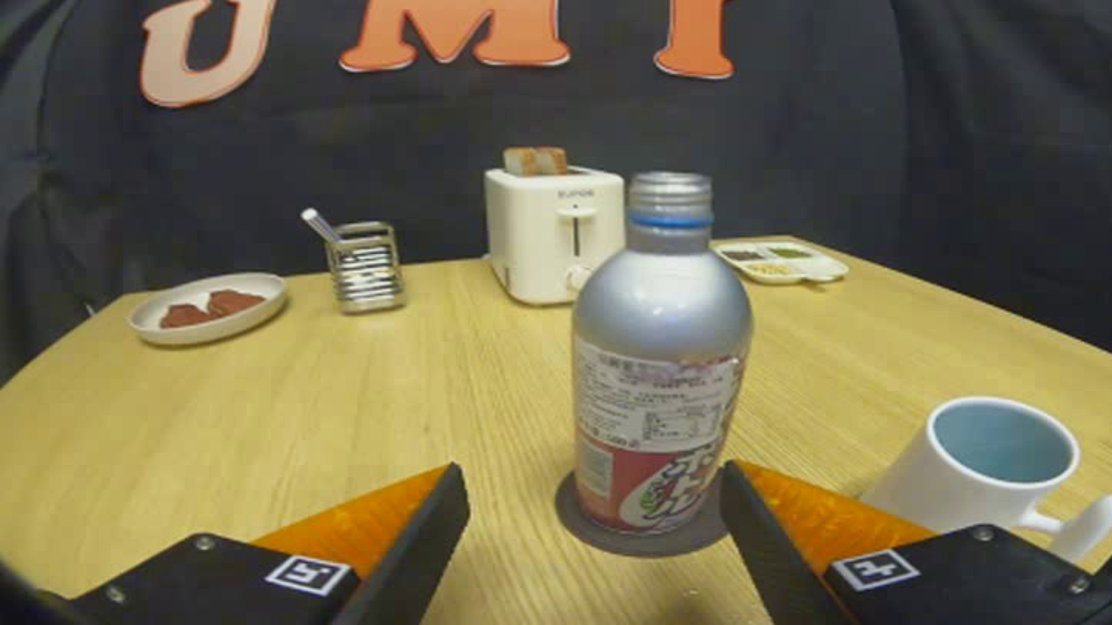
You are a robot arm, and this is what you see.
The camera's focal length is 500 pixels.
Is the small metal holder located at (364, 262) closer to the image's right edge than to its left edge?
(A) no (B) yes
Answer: (A)
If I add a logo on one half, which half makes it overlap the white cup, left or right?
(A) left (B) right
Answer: (B)
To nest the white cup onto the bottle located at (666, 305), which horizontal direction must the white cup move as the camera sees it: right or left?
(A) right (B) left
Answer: (B)
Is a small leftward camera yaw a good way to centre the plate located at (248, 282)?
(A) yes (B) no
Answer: (A)
